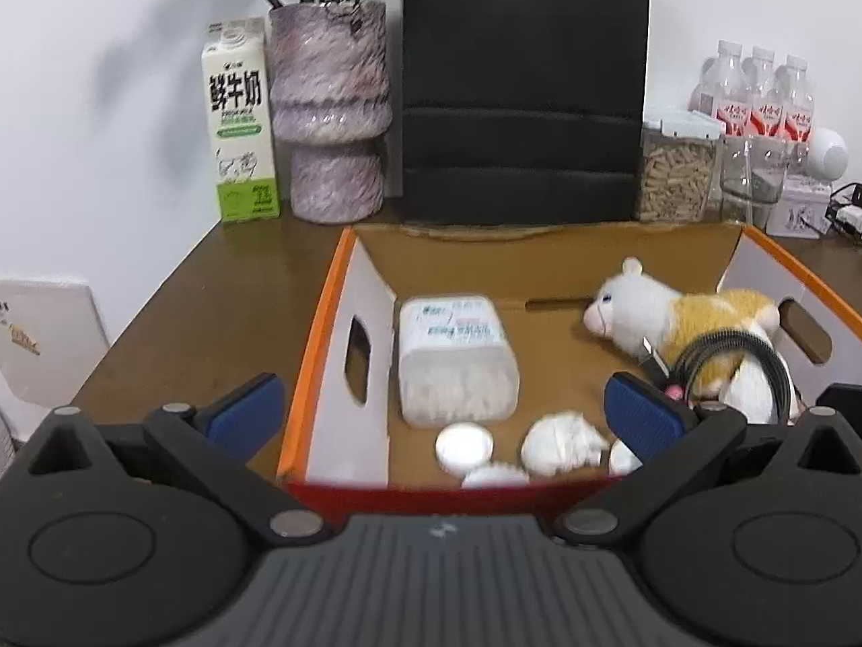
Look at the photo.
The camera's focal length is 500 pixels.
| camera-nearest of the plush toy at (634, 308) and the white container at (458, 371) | the white container |
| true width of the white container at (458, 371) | 6.4 centimetres |
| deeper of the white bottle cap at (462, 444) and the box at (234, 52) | the box |
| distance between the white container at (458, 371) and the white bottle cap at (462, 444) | 4.1 centimetres |
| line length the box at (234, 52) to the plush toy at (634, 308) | 46.6 centimetres |
